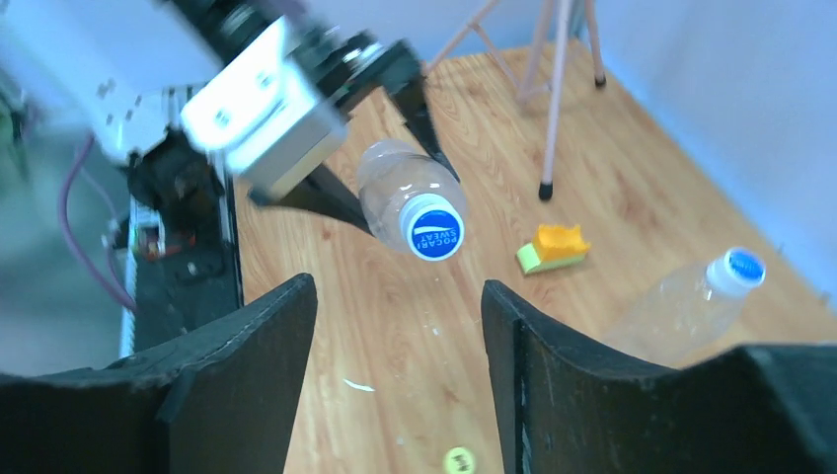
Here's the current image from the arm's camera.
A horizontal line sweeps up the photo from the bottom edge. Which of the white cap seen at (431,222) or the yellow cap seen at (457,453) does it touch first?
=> The yellow cap
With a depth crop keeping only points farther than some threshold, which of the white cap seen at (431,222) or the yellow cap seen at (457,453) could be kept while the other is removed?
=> The yellow cap
